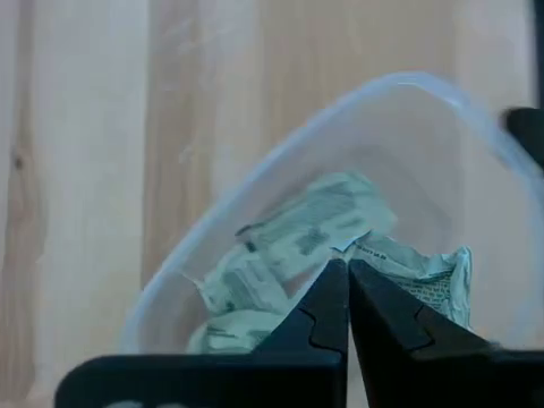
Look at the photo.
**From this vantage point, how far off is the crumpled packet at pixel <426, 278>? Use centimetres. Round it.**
It's roughly 11 centimeters from the lens.

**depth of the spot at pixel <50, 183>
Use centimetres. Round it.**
14 centimeters, roughly.

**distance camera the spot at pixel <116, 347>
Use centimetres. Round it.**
The depth is 14 centimeters.

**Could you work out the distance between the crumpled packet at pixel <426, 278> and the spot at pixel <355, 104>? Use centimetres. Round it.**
About 8 centimeters apart.

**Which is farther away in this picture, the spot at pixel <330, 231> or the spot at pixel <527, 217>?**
I'd go with the spot at pixel <527, 217>.

